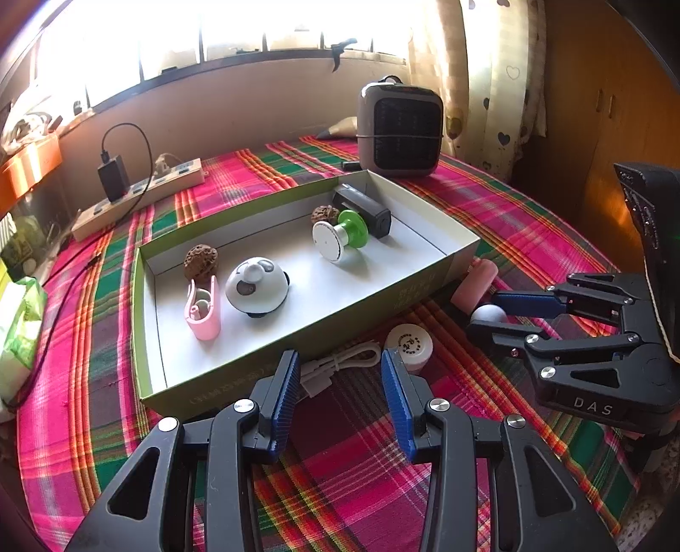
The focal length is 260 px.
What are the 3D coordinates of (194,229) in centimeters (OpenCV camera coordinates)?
(-12.4, -5.1, 19.6)

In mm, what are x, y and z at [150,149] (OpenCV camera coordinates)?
(-405, -299, 390)

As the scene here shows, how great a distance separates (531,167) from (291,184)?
3.177 feet

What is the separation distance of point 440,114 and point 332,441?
0.368 m

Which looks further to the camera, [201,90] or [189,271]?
[201,90]

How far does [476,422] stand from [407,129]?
0.325 metres

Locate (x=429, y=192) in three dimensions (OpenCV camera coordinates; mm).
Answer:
(115, -124, 307)

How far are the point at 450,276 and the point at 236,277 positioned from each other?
152 millimetres

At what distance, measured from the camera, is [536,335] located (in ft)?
0.358

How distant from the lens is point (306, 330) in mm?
123

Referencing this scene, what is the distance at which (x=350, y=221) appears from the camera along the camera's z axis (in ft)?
0.666

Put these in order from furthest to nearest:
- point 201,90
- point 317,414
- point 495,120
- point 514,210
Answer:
point 495,120 → point 201,90 → point 514,210 → point 317,414

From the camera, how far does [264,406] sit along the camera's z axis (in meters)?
0.078

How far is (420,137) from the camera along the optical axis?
0.287 m

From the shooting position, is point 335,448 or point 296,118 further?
point 296,118

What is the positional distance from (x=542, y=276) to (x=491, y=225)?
8.7 centimetres

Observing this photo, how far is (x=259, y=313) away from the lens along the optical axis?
0.537ft

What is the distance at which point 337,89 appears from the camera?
0.503m

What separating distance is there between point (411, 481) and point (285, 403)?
0.080m

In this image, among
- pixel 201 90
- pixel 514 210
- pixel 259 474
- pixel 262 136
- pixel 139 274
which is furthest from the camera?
pixel 262 136

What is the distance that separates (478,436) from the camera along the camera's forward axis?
6.5 centimetres

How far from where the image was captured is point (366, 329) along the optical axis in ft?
0.521

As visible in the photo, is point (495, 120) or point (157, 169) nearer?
point (157, 169)
